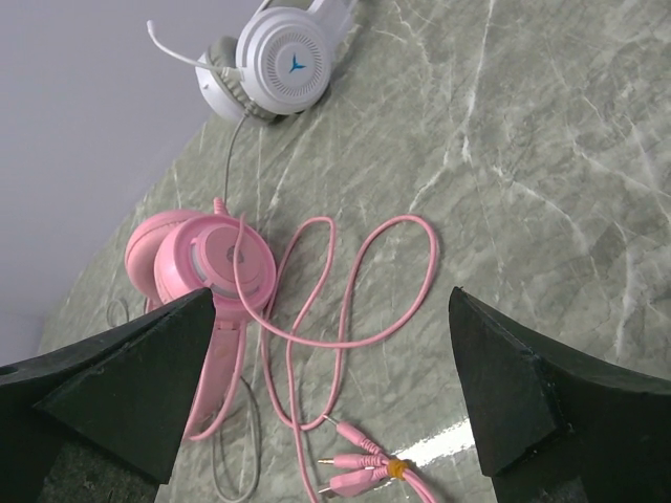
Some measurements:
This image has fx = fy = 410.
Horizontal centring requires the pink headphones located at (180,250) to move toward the right.
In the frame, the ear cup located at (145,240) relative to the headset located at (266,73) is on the left.
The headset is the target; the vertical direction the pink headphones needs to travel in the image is up.
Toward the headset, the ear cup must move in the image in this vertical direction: up.
